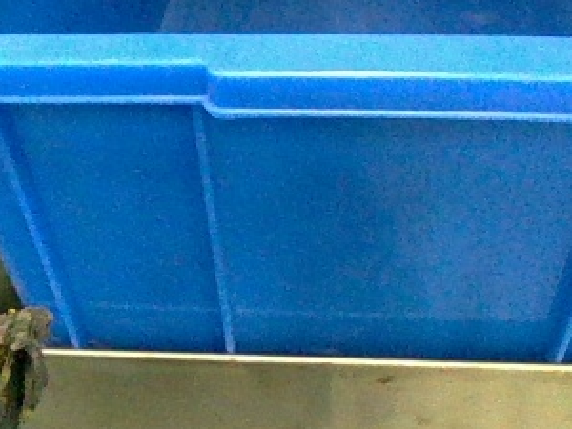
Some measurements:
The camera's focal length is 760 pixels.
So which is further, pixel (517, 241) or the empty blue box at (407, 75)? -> pixel (517, 241)
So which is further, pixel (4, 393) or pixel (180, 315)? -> pixel (180, 315)
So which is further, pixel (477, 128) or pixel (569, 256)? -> pixel (569, 256)
